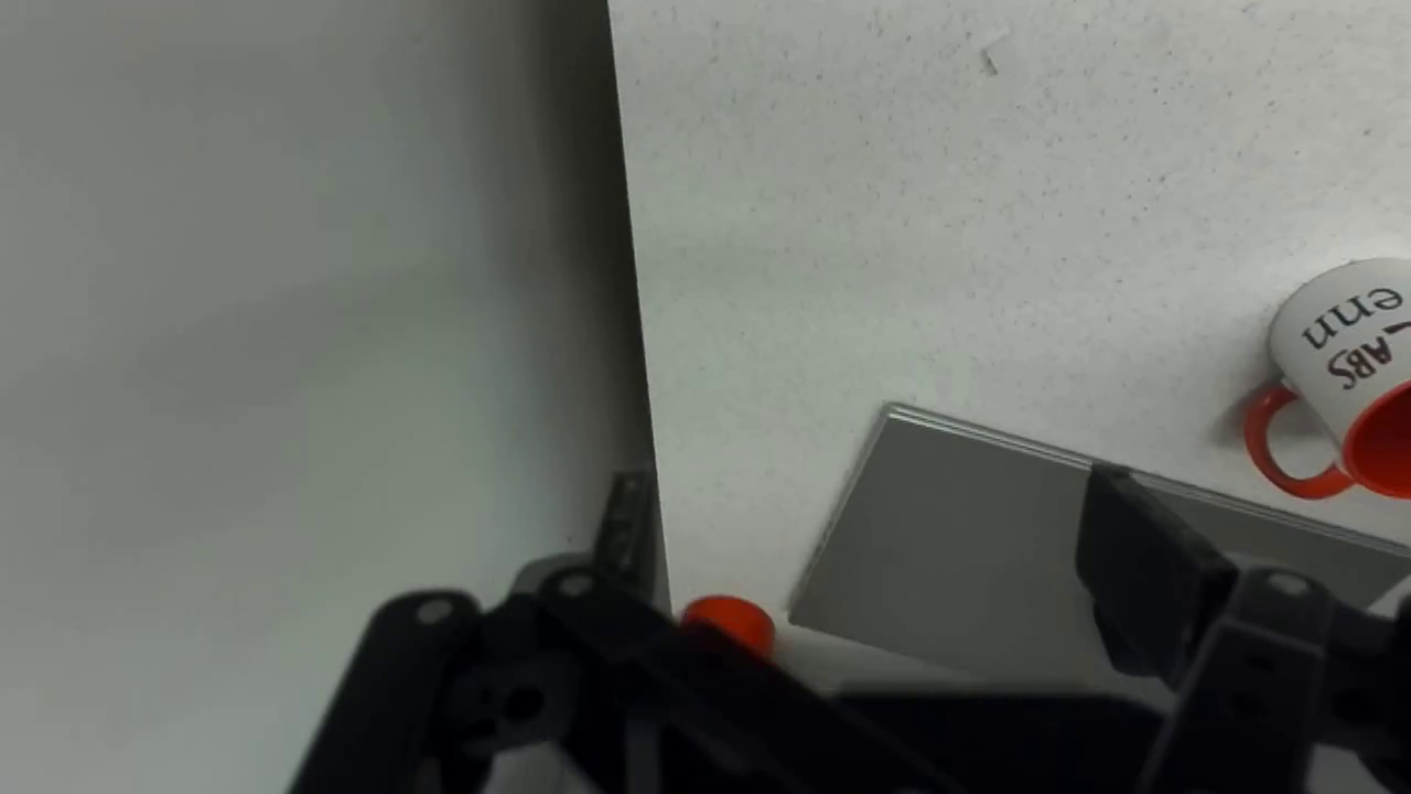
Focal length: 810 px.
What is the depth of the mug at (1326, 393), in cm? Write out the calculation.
True span ≈ 12.1 cm
Endpoints: (1326, 271), (1326, 497)
Span in pixels = 497 − 271 = 226 px
Depth = focal length × true span ÷ span in pixels = 810 × 12.1 ÷ 226 = 43.4 cm
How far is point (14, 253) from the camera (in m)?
0.260
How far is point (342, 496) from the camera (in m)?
0.399
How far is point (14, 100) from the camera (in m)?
0.255
